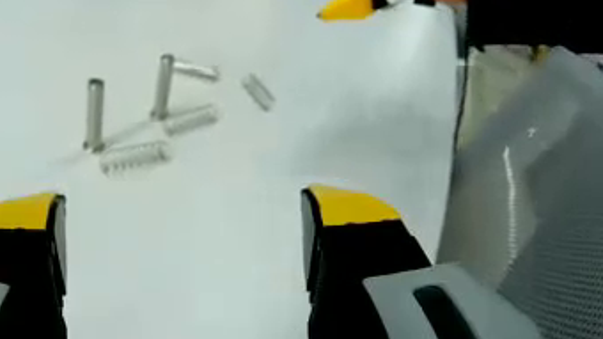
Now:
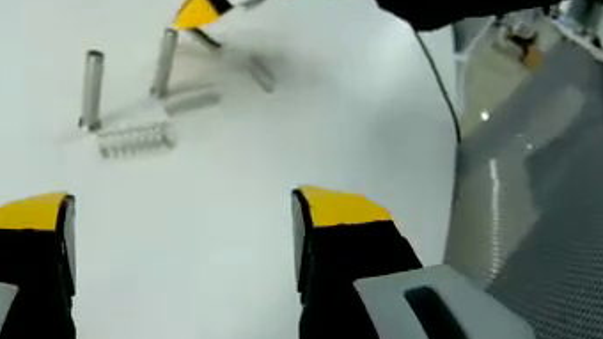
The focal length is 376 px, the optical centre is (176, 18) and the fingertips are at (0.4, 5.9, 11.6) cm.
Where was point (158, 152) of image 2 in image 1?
[155, 166]
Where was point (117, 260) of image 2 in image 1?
[118, 266]
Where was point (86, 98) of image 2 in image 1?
[89, 123]
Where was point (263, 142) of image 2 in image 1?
[259, 159]
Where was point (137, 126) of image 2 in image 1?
[136, 145]
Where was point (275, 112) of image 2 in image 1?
[273, 129]
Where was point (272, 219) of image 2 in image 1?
[273, 230]
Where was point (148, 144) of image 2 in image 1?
[145, 159]
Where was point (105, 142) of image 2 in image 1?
[106, 160]
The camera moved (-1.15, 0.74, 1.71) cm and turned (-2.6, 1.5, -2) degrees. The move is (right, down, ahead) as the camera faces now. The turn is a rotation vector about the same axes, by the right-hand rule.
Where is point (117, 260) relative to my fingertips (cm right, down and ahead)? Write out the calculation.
Match in image 1: (118, 266)
Lens distortion: too large to triangulate
Estimated depth ≈ 15.7 cm
Right of the camera ≈ -2.9 cm
Down from the camera ≈ 11.9 cm
From the fingertips = (right, down, depth) − fingertips = (-2.9, 11.9, 15.7) − (0.4, 5.9, 11.6) = (-3.3, 6.0, 4.1) cm
Is that point where the fingertips would close? no
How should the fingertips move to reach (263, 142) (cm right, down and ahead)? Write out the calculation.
Match in image 1: (259, 159)
Lens distortion: small
With the camera's turn undone = (259, 159) rotated by (2.6, -1.5, 2) degrees = (243, 142)
Parallax in x = 243 − 263 = -20 px
Pixels from centre = 243 − 176 = 67 px
Depth = (focal length × move right − pixels from centre × move ahead) ÷ parallax = (376 × (-1.15) − 67 × 1.71) ÷ (-20) = (-432.4 − 114.57) ÷ (-20) = -546.97 ÷ (-20) = 27.3 cm
Right of the camera ≈ 6.7 cm
Down from the camera ≈ 9.6 cm
From the fingertips = (right, down, depth) − fingertips = (6.7, 9.6, 27.3) − (0.4, 5.9, 11.6) = (6.3, 3.7, 15.7) cm
Is that point where the fingertips would close? no
